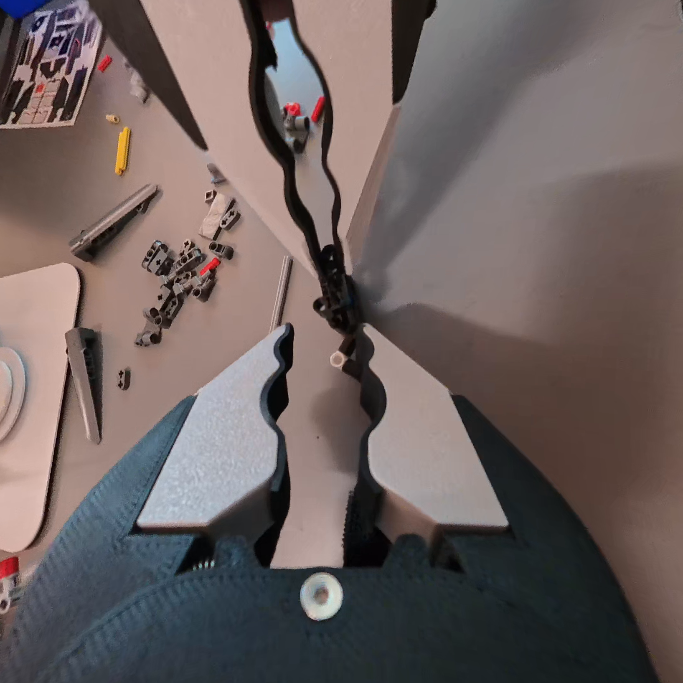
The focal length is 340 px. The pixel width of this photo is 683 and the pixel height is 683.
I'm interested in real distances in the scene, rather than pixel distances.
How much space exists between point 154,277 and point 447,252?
203mm

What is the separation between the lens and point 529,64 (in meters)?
0.187

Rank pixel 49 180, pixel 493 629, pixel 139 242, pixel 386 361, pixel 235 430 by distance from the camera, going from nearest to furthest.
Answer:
pixel 493 629 < pixel 235 430 < pixel 386 361 < pixel 139 242 < pixel 49 180

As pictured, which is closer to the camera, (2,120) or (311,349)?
(311,349)

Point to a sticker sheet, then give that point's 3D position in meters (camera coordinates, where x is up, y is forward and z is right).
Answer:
[49,70], at (0.293, 0.369, -0.319)

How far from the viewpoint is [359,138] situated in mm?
110

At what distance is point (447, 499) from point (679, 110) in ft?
0.661

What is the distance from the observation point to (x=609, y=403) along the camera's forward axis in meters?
0.140

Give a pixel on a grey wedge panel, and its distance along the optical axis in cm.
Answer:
(84, 382), 23.1 cm

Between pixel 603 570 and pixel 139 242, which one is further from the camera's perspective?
pixel 139 242

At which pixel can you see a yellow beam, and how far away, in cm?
[123,151], 28.3 cm

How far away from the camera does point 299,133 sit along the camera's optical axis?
228mm

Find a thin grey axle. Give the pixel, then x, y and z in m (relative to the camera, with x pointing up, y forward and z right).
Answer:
(282,291), at (0.029, 0.200, -0.036)

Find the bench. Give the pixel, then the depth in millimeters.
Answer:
(184,374), 214 millimeters

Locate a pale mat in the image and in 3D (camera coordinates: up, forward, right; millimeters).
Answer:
(10, 395), at (-44, 254, -267)

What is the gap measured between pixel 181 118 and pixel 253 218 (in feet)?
0.400

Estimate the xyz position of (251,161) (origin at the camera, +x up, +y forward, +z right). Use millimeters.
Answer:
(59, 113, -30)

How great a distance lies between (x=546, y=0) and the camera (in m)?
0.192

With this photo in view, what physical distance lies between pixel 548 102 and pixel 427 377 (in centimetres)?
16.7

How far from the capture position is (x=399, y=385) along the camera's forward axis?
9.7 centimetres

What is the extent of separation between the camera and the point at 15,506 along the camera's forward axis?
0.763ft

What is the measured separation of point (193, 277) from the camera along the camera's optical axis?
221 mm

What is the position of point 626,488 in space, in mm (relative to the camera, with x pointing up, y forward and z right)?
(-57, 132, 109)
